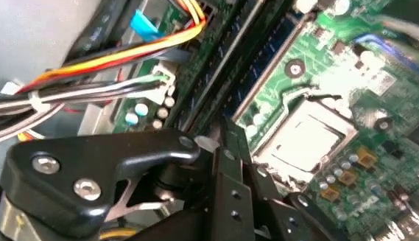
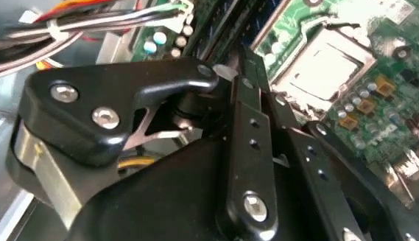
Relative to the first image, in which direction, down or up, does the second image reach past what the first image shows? down
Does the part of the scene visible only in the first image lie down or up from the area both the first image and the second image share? up
